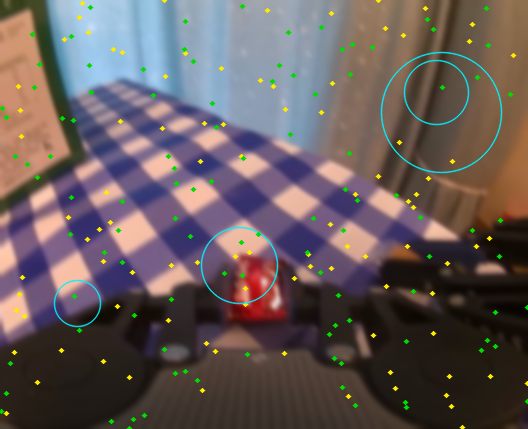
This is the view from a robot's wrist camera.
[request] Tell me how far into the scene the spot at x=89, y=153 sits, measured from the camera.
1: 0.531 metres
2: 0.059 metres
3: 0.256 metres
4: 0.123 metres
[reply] 3: 0.256 metres
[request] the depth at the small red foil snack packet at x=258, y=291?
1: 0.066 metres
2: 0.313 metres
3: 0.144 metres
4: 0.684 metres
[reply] 3: 0.144 metres
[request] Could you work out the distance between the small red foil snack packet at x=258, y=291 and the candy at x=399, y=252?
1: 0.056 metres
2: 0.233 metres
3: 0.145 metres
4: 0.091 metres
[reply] 4: 0.091 metres
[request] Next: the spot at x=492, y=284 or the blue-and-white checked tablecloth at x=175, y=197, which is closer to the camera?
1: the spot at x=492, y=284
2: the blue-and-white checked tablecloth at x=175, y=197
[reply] 1: the spot at x=492, y=284
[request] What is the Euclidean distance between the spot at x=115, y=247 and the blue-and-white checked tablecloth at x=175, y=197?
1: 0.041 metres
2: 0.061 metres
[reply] 2: 0.061 metres
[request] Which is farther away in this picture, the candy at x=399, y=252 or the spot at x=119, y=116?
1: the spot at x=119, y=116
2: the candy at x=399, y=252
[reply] 1: the spot at x=119, y=116
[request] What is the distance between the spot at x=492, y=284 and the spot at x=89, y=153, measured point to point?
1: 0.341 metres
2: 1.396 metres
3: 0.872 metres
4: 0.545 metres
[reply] 1: 0.341 metres
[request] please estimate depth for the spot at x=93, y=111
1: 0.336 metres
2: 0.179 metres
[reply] 1: 0.336 metres
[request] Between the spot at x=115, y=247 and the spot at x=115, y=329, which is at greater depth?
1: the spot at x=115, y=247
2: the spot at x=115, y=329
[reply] 1: the spot at x=115, y=247
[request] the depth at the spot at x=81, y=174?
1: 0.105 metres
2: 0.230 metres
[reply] 2: 0.230 metres
